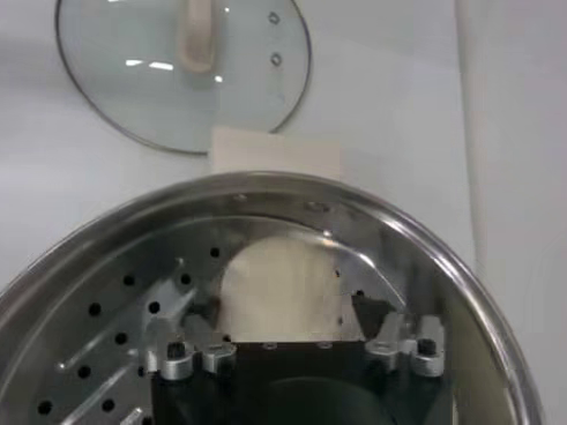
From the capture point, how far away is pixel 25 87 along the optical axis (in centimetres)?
37.3

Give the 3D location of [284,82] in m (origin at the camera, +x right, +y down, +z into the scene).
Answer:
(0.001, -0.155, 0.459)

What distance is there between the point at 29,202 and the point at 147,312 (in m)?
0.21

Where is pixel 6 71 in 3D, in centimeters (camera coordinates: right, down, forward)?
(-27.8, -14.2, 37.1)

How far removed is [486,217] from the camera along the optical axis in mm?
497

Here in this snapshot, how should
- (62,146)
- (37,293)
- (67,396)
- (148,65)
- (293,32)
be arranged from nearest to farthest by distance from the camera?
(37,293) → (67,396) → (62,146) → (148,65) → (293,32)

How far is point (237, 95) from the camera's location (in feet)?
1.43

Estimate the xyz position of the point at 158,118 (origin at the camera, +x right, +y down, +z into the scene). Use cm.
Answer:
(-13.4, -10.1, 40.4)

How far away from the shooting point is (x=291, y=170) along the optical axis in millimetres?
220

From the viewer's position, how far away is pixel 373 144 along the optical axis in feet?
1.58

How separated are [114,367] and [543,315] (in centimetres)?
44.9

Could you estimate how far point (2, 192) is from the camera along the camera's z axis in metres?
0.35

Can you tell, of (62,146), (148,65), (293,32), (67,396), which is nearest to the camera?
(67,396)

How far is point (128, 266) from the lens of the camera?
8.89 inches

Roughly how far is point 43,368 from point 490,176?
0.52 meters

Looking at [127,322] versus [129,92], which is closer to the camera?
[127,322]

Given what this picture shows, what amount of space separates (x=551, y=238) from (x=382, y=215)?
1.083 ft

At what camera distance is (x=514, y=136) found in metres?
0.48

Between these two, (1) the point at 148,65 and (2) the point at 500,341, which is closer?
(2) the point at 500,341

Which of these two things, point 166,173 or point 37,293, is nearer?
point 37,293

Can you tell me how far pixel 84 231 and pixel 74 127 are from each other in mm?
272

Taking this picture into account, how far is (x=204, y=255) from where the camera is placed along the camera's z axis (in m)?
0.24

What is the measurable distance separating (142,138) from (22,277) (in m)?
0.27
